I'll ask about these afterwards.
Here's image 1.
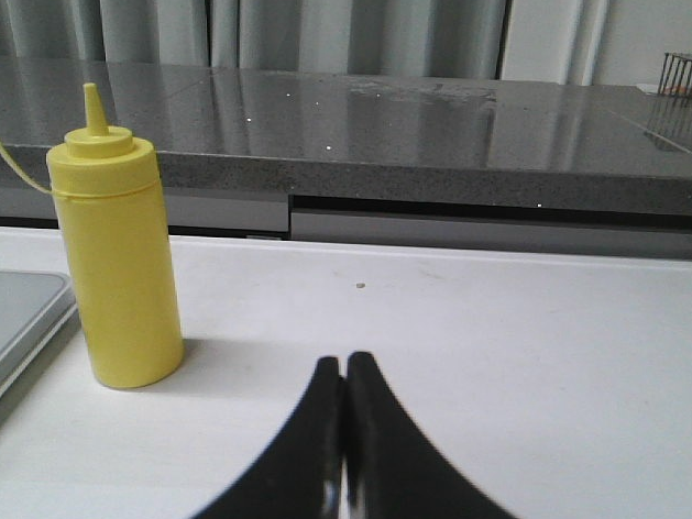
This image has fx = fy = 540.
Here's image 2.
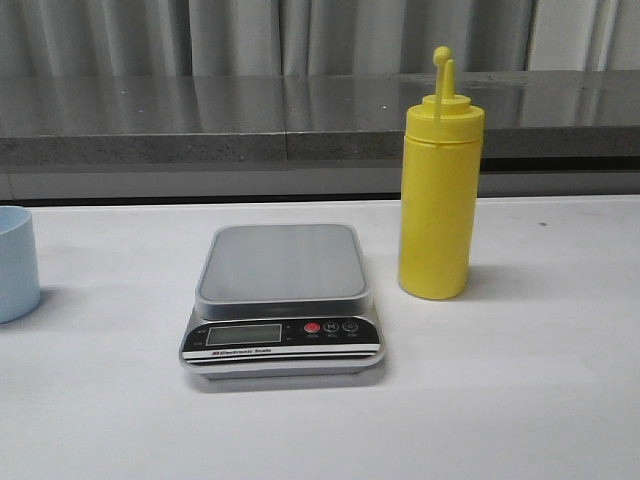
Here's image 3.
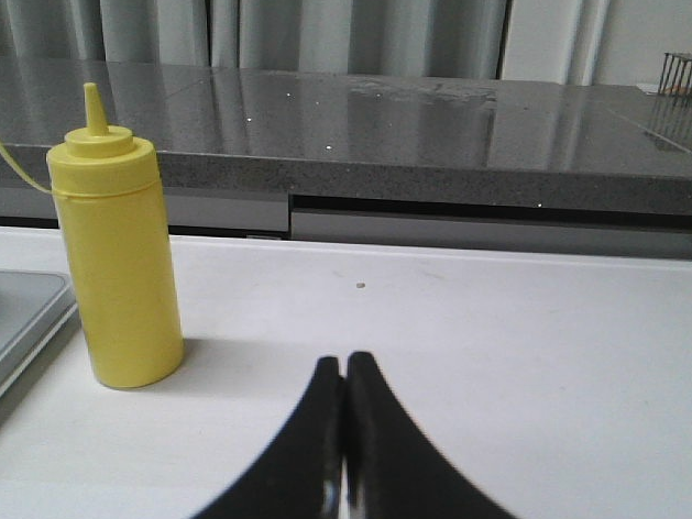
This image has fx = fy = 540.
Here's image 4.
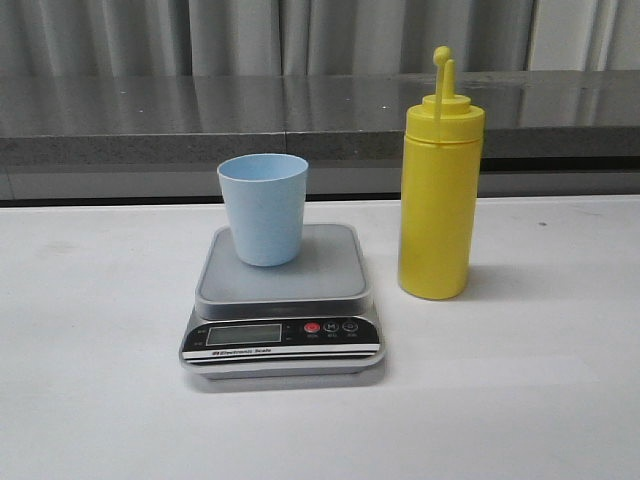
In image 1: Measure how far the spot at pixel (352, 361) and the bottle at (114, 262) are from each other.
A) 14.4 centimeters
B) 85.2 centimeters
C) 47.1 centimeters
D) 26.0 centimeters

D

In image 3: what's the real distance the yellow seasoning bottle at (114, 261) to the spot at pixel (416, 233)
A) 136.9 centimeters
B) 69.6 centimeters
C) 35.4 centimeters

C

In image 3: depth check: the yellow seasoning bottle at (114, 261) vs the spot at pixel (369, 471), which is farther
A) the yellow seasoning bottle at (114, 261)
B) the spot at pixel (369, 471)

A

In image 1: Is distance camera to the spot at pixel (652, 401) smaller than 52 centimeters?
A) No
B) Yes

B

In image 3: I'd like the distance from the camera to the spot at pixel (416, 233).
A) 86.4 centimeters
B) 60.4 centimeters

B

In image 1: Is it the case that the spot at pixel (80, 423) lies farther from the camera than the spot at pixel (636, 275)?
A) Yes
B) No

B

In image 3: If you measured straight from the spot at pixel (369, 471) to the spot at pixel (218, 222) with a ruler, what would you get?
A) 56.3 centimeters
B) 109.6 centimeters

A

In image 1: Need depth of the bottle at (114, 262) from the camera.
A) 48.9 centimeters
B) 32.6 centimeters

B

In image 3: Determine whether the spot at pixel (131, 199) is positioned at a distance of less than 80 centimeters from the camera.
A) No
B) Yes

B

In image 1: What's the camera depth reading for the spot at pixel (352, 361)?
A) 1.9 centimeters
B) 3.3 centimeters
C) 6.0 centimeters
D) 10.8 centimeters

D

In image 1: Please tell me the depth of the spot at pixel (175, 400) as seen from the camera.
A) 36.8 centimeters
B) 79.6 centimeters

A

